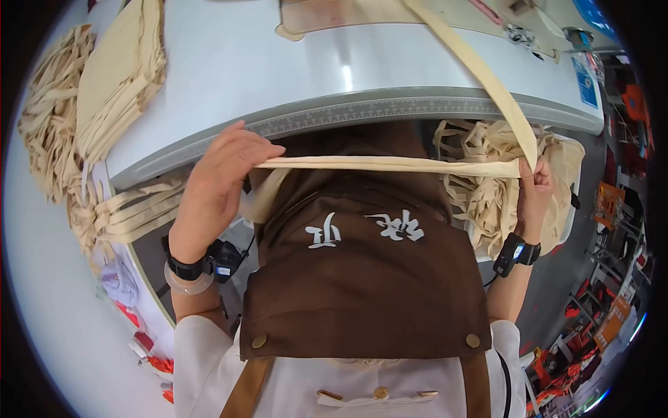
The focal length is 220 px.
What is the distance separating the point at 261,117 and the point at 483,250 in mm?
840

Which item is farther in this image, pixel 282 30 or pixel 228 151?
pixel 282 30

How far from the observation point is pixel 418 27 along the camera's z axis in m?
0.182

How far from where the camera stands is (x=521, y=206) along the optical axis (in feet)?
0.774

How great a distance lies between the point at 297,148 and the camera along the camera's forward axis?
381 mm

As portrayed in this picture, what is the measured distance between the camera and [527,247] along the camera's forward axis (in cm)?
22.7

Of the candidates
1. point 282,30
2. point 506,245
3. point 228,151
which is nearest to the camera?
point 228,151

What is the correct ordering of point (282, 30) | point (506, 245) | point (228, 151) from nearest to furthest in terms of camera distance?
point (228, 151) < point (282, 30) < point (506, 245)

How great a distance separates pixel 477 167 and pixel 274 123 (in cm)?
25.1

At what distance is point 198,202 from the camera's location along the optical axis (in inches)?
6.07

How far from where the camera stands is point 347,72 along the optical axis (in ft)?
0.699

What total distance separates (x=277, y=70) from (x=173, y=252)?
24.2cm

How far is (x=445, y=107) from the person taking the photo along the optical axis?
22.5 centimetres

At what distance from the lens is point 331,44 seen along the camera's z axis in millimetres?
202

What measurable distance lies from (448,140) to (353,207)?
0.840m

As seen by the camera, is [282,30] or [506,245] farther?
[506,245]

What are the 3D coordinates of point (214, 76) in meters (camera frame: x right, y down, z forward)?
(-0.162, -0.177, 0.220)

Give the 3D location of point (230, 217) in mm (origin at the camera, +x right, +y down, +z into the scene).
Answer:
(-97, 11, 187)

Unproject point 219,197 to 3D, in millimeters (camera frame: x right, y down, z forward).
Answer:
(-95, -7, 162)

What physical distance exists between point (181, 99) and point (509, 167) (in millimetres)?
468

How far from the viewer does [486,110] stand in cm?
21.7

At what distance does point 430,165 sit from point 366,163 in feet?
0.224
